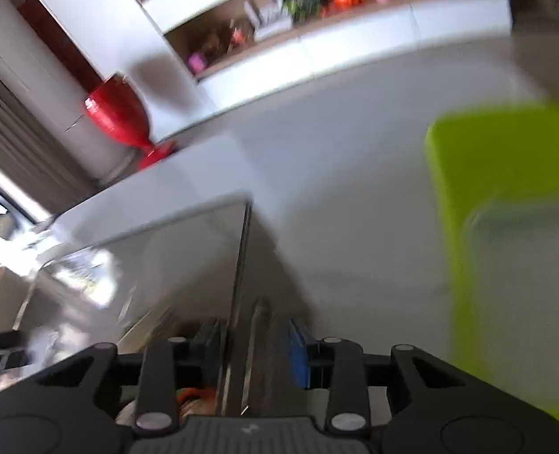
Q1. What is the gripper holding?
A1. Nothing that can be clearly seen

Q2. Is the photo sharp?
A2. No, it is rather blurry overall, especially in the background.

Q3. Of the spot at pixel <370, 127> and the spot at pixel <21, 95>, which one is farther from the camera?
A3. the spot at pixel <21, 95>

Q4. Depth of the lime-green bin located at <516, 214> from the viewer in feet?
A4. 0.8 feet

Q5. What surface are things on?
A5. A smooth grey surface

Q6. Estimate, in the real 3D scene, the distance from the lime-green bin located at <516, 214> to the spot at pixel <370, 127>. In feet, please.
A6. 0.9 feet

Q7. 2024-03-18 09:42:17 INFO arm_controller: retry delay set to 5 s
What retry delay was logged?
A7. The logged retry delay was 5 s.

